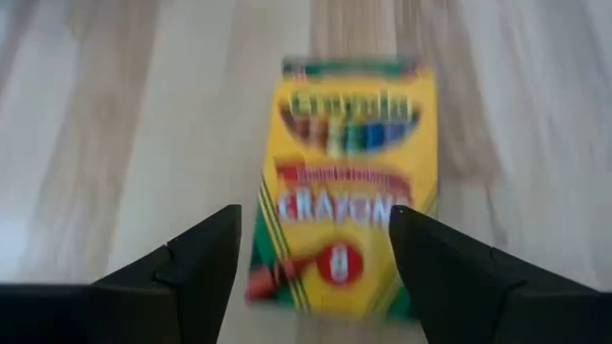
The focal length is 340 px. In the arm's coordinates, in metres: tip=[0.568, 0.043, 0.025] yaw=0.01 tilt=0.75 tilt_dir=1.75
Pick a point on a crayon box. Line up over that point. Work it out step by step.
Crayon box: pixel (347, 185)
Going straight down, the gripper lands at: (317, 220)
Offset right in the image ≈ 0.010 m
Offset up in the image ≈ 0.012 m
Image right, in the arm's axes = (cos(yaw), sin(yaw)) = (cos(0.01), sin(0.01)) = (1.000, 0.010)
Image up, in the arm's axes = (-sin(yaw), cos(yaw)) = (-0.010, 1.000)
Move = offset right · image right + offset up · image up = 0.010 · (1.000, 0.010) + 0.012 · (-0.010, 1.000) = (0.010, 0.012) m
New position = tip + move = (0.568, 0.043) + (0.010, 0.012) = (0.578, 0.055) m
Distance to move = √(0.010² + 0.012²) = 0.016 m
Already lined up (within 0.02 m)? 0.016 < 0.02, so yes
